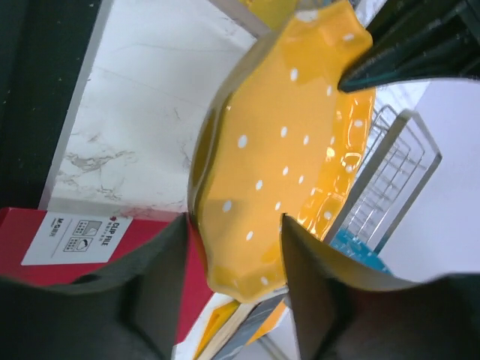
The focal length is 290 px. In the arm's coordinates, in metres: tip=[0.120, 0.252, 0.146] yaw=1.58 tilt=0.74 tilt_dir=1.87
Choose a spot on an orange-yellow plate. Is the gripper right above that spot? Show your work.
Orange-yellow plate: pixel (282, 139)
Going straight down, the gripper lands at: (217, 207)
Error right in the picture ≈ 0.062 m
Error up in the picture ≈ 0.013 m
Picture right, in the arm's axes = (cos(yaw), sin(yaw)) = (cos(1.58), sin(1.58)) = (-0.009, 1.000)
Picture up, in the arm's axes = (-sin(yaw), cos(yaw)) = (-1.000, -0.009)
Move = error right * picture right + error up * picture up = 0.062 * (-0.009, 1.000) + 0.013 * (-1.000, -0.009) = (-0.014, 0.062) m
New position = tip + move = (0.120, 0.252) + (-0.014, 0.062) = (0.106, 0.314) m
Distance to move = sqrt((-0.014)^2 + 0.062^2) = 0.064 m
Lined up (within 0.02 m)? 0.064 >= 0.02, so no
